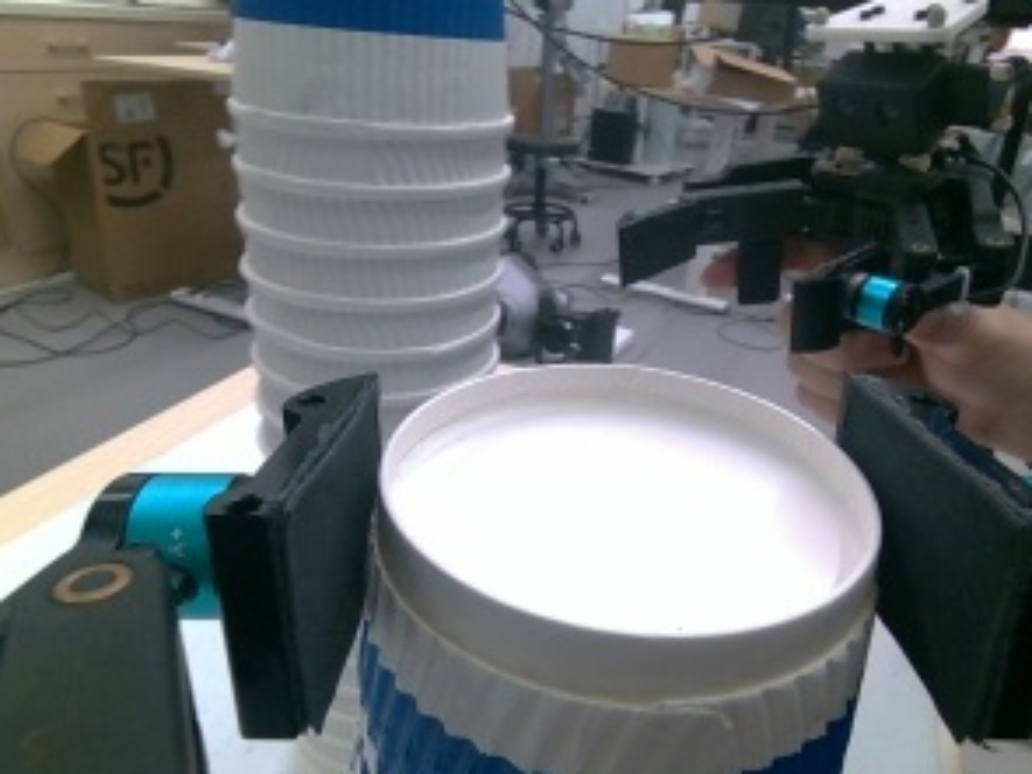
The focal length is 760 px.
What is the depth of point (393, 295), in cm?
20.7
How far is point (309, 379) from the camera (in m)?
0.219
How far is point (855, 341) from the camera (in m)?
0.298
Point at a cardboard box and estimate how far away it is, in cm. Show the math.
Position in the image: (131, 166)
Endpoints: (115, 81), (145, 296)
Span in the image = √((145 − 115)² + (296 − 81)²) = 217 px
Real span ≈ 65.3 cm
Distance from the camera = focal length × real span / span in the image = 760 × 65.3 / 217 = 228.7 cm
